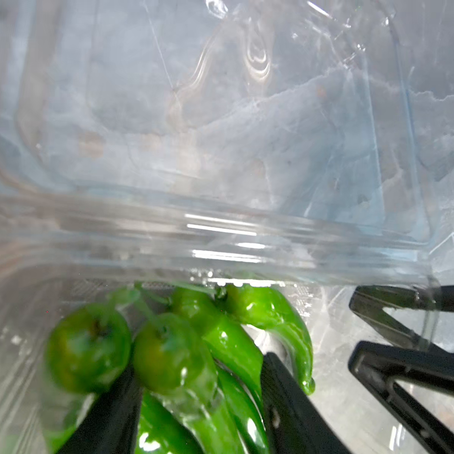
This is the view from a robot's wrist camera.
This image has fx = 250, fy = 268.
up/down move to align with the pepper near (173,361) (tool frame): up: 12 mm
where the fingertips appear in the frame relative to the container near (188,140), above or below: below
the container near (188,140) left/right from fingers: left: 8 mm
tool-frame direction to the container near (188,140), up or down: up
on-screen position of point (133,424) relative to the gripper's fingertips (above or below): below
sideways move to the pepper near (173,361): left: 11 mm
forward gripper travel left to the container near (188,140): 61 mm
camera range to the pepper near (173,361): 84 mm
